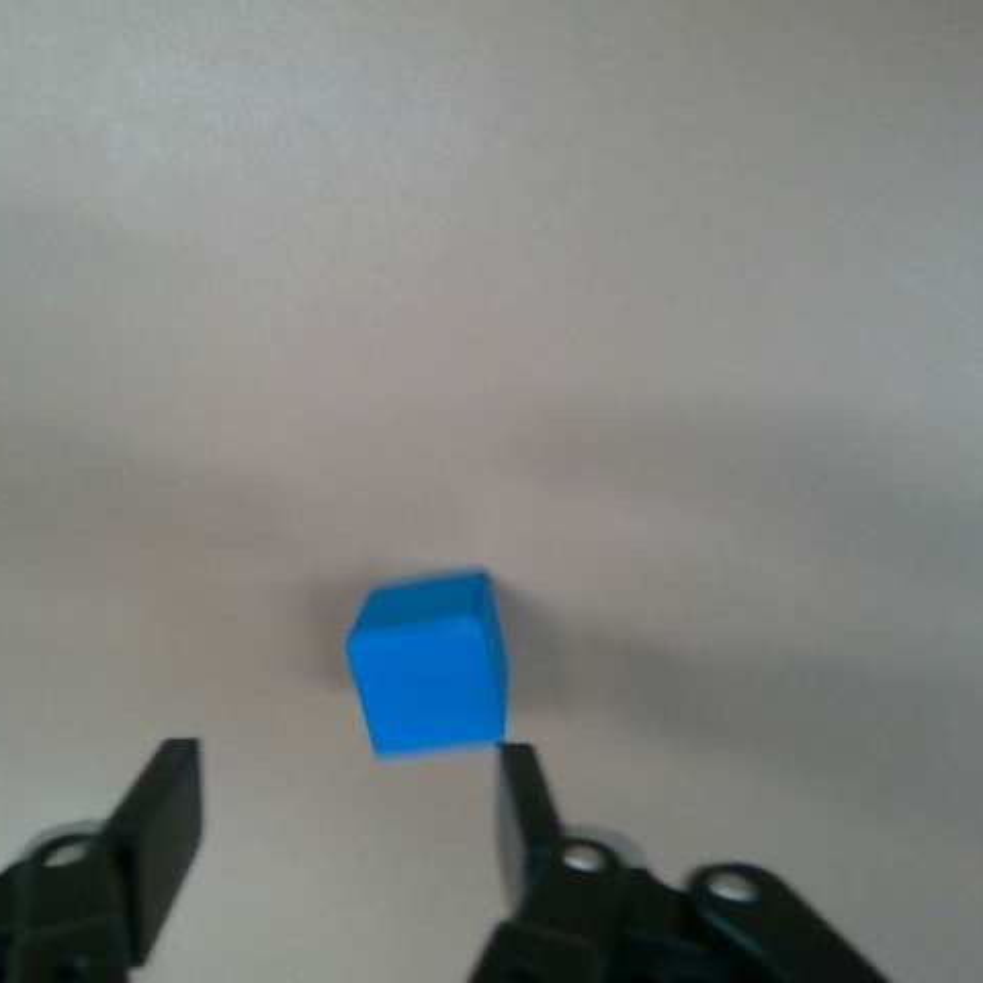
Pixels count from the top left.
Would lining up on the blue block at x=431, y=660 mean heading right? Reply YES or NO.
YES
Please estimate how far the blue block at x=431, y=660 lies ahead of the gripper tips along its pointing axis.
8.5 cm
